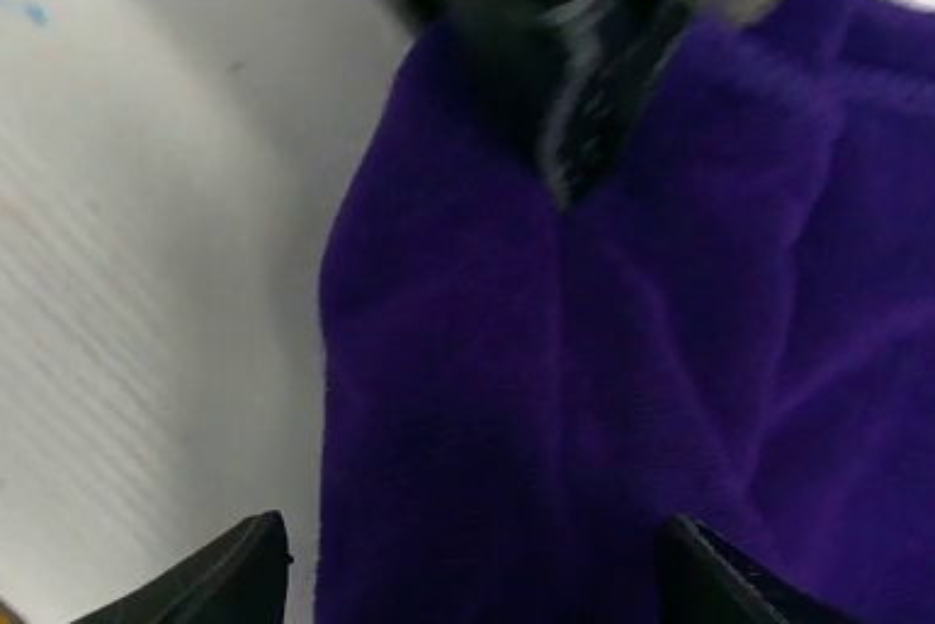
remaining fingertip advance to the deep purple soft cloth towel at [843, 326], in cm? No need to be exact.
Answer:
6cm.
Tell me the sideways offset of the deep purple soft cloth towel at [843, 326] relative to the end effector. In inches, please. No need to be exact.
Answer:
Right 3in.
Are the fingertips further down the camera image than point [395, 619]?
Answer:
No.
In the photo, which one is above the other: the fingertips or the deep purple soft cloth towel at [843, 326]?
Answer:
The deep purple soft cloth towel at [843, 326].
